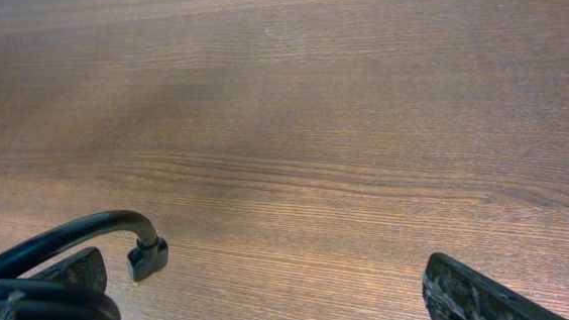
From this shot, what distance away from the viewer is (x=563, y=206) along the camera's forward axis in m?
0.29

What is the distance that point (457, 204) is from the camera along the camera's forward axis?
30.5 cm

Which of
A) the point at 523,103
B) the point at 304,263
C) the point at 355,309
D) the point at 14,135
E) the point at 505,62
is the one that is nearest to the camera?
the point at 355,309

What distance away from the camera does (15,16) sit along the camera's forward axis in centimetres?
59.0

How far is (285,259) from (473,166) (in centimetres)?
19.9

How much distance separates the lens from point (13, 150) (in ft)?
1.46

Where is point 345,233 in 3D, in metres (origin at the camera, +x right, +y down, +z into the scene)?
(0.057, 0.069, 0.313)

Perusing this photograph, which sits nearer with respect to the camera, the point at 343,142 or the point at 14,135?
the point at 343,142

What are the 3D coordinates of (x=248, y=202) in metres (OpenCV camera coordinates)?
(-0.038, 0.044, 0.344)

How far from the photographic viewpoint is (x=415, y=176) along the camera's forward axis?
0.32 m

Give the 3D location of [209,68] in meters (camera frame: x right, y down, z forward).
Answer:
(-0.102, -0.124, 0.434)

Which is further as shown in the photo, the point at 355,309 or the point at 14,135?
the point at 14,135

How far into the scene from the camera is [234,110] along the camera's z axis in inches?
15.64

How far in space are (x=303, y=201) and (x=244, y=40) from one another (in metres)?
0.24

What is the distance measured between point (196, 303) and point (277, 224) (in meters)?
0.11

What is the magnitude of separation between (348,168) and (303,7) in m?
0.25

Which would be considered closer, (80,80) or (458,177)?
(458,177)

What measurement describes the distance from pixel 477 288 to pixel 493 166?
281 millimetres

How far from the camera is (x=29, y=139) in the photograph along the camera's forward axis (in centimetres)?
44.7

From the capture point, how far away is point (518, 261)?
278mm

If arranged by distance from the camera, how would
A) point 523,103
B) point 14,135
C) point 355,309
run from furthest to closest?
1. point 14,135
2. point 523,103
3. point 355,309

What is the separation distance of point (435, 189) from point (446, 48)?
0.17 metres

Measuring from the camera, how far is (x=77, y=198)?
38.8cm
